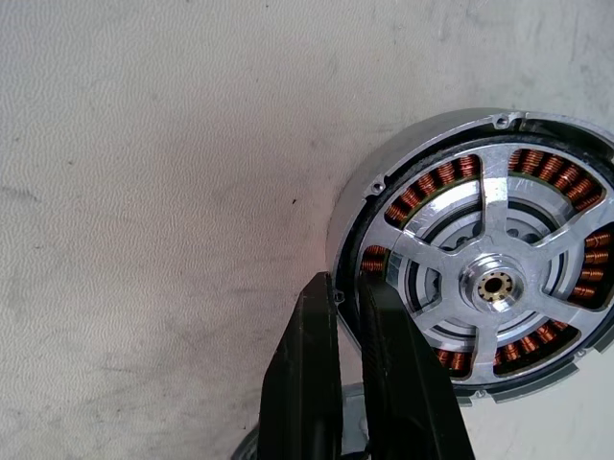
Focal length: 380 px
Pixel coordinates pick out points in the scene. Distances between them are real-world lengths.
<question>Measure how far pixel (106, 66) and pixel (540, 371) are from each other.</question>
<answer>about 6 inches</answer>
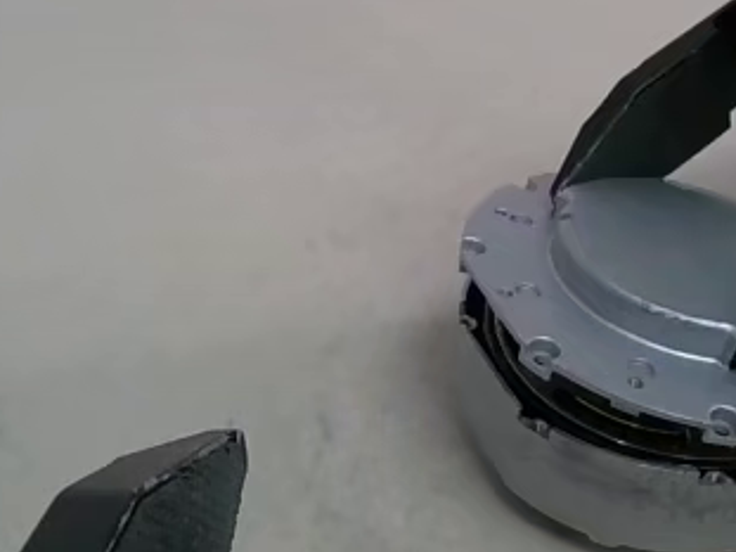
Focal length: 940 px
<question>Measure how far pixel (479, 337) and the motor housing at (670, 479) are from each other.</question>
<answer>about 2 inches</answer>
